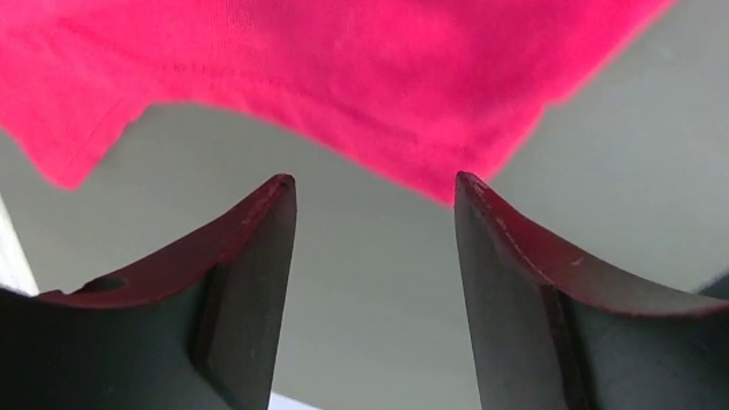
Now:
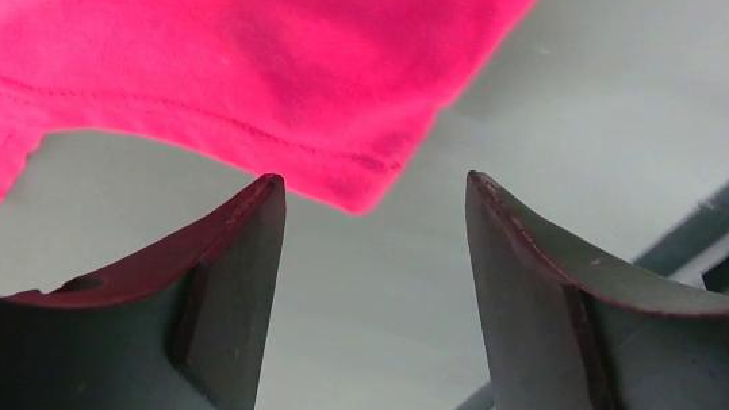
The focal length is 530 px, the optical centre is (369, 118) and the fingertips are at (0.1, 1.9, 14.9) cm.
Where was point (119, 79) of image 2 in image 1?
[232, 56]
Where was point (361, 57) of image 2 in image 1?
[477, 51]
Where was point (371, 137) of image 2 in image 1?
[475, 130]
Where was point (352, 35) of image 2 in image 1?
[471, 29]
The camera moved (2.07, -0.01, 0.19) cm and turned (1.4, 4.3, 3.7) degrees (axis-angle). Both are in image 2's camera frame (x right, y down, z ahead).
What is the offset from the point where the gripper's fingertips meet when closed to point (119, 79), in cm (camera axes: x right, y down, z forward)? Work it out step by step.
Same point in image 1: (232, 56)
Lens distortion: small
Without the rotation = (232, 56) rotated by (-1.4, -4.3, -3.7) degrees = (186, 78)
Disparity in x = 186 - 119 = 67 px
Pixels from centre = 186 - 369 = -183 px
Depth = (focal length * move right - pixels from centre * move ahead) / disparity = (530 * 2.07 - (-183) * 0.19) / 67 = (1097.1 - (-34.77)) / 67 = 1131.87 / 67 = 16.9 cm
Right of the camera = (x - centre x) * depth / focal length = (119 - 369) * 16.9 / 530 = -8.0 cm
Down from the camera = (y - centre y) * depth / focal length = (79 - 118) * 16.9 / 530 = -1.2 cm
Offset = (right, down, depth) - fingertips = (-8.0, -1.2, 16.9) - (0.1, 1.9, 14.9) = (-8.1, -3.1, 2.0) cm
If I closed now, would that point be between the fingertips? no
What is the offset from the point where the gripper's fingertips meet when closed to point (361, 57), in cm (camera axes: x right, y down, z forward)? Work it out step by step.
Same point in image 1: (477, 51)
Lens distortion: small
Without the rotation = (477, 51) rotated by (-1.4, -4.3, -3.7) degrees = (432, 59)
Disparity in x = 432 - 361 = 71 px
Pixels from centre = 432 - 369 = 63 px
Depth = (focal length * move right - pixels from centre * move ahead) / disparity = (530 * 2.07 - 63 * 0.19) / 71 = (1097.1 - 11.97) / 71 = 1085.13 / 71 = 15.3 cm
Right of the camera = (x - centre x) * depth / focal length = (361 - 369) * 15.3 / 530 = -0.2 cm
Down from the camera = (y - centre y) * depth / focal length = (57 - 118) * 15.3 / 530 = -1.8 cm
Offset = (right, down, depth) - fingertips = (-0.2, -1.8, 15.3) - (0.1, 1.9, 14.9) = (-0.3, -3.7, 0.4) cm
If I closed now, would that point be between the fingertips? no
